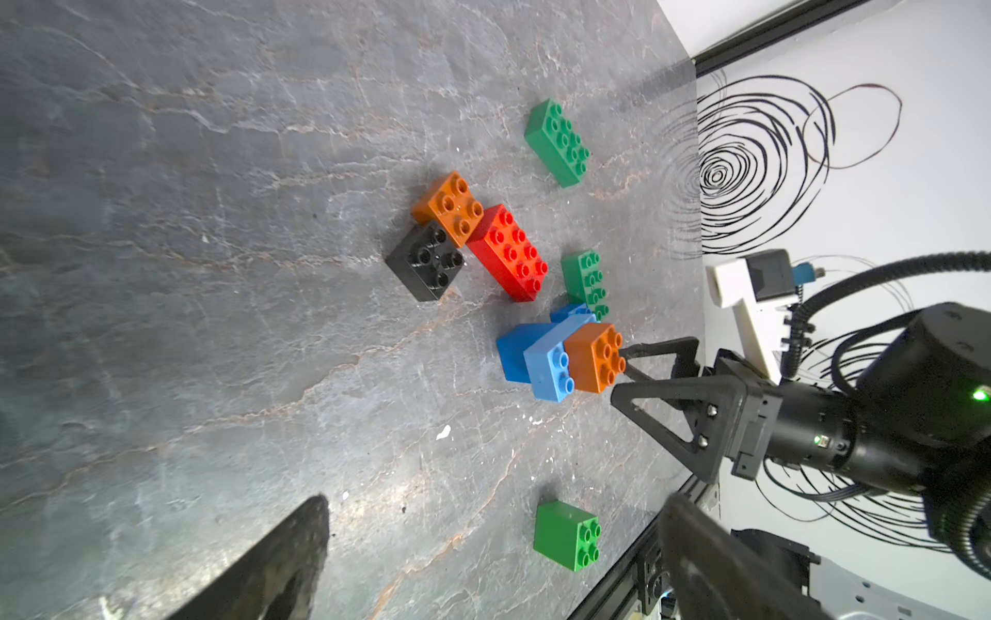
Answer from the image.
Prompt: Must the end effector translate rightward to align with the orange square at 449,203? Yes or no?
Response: No.

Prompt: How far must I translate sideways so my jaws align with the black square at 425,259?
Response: I'd say 3.7cm to the left.

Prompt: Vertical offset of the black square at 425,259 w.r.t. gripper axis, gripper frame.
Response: Jog 2.7cm up.

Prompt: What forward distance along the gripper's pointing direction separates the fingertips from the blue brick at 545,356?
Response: Roughly 11.2cm ahead of the tips.

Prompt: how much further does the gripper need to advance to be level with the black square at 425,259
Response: Looks like 12.0cm.

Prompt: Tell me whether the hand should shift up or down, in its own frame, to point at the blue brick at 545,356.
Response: Go down.

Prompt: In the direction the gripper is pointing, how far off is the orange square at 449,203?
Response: Roughly 14.5cm.

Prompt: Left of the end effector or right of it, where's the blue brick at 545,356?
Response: Right, judging by the image.

